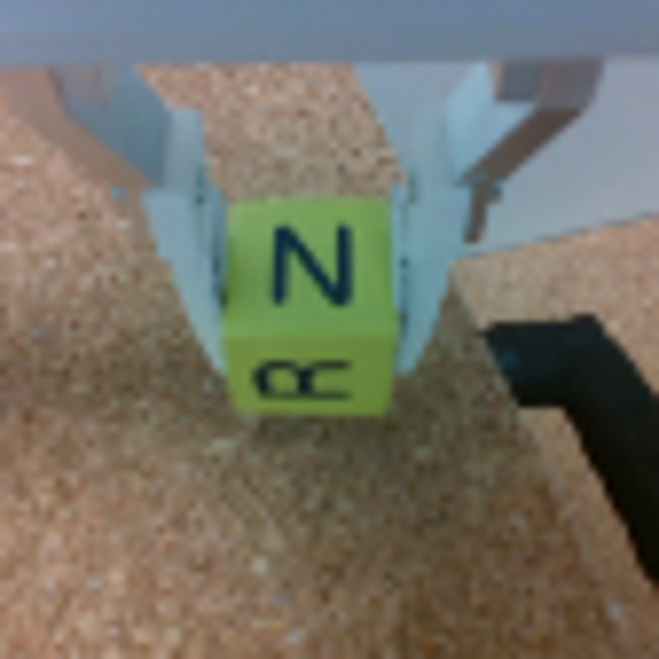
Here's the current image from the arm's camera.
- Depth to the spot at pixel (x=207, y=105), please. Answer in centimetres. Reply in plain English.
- The range from the camera to the spot at pixel (x=207, y=105) is 27.2 cm.
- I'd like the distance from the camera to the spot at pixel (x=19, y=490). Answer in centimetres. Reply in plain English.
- Judging by eye, the spot at pixel (x=19, y=490) is 19.4 cm from the camera.
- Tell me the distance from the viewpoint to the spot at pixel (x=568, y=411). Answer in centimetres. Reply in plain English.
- The spot at pixel (x=568, y=411) lies at roughly 30.1 cm from the camera.
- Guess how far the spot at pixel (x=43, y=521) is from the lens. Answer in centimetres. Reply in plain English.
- Seen from the camera, the spot at pixel (x=43, y=521) lies at a depth of 19.0 cm.
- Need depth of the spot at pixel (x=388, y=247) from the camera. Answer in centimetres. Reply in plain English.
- From the lens, the spot at pixel (x=388, y=247) is about 18.0 cm away.
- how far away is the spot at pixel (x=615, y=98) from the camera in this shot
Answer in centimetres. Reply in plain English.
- Measured from the camera, the spot at pixel (x=615, y=98) is 55.2 cm away.
